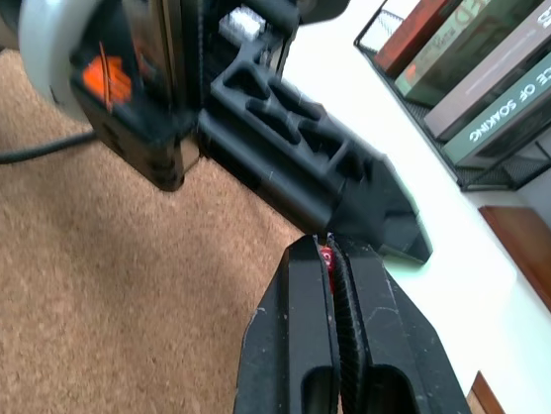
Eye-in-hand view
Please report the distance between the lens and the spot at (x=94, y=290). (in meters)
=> 0.167 meters
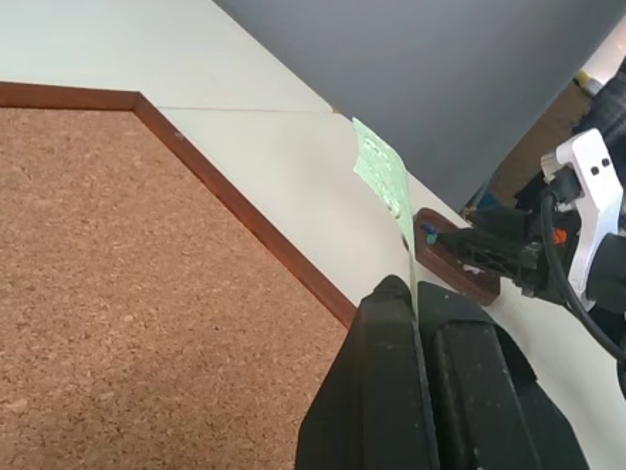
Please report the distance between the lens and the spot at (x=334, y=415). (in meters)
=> 0.066 meters
